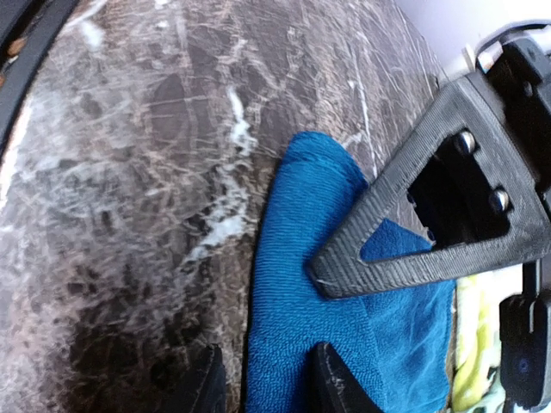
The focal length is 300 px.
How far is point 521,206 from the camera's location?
0.221ft

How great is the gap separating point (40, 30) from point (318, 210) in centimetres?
12.7

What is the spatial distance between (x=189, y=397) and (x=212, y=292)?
4.5cm

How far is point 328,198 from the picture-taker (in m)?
0.117

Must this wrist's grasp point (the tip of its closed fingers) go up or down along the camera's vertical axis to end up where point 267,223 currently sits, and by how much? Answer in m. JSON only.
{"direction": "up", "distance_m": 0.046}

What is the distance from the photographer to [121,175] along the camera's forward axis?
0.088m

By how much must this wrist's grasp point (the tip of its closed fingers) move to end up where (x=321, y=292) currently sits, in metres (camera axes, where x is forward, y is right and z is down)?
(0.000, 0.018, -0.024)

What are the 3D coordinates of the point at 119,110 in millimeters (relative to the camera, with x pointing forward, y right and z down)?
(90, -52, -34)

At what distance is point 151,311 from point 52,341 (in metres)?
0.034

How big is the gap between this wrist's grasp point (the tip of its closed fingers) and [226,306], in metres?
0.024

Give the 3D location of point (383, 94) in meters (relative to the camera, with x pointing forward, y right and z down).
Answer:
(0.234, 0.102, -0.100)

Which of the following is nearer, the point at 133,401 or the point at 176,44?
the point at 133,401

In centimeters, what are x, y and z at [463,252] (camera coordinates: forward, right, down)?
(7.5, 5.9, 1.4)

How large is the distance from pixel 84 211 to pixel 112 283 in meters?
0.024

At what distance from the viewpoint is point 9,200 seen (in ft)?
0.207

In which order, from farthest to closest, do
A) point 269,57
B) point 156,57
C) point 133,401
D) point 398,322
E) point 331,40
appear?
point 331,40
point 398,322
point 269,57
point 156,57
point 133,401

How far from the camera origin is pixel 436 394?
0.191 metres

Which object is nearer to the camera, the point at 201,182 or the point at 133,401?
the point at 133,401

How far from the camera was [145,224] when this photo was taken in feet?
0.299

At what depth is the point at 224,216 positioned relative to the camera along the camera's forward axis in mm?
111

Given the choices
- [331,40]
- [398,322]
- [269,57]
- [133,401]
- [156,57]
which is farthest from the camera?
[331,40]

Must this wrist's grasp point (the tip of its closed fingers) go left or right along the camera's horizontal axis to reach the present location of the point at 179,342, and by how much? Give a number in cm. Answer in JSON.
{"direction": "left", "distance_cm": 3.0}

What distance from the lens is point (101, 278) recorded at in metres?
0.079

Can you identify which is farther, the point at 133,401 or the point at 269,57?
the point at 269,57

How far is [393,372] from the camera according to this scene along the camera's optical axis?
0.521 feet

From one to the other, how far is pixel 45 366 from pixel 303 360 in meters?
0.081

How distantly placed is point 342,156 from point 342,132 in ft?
0.147
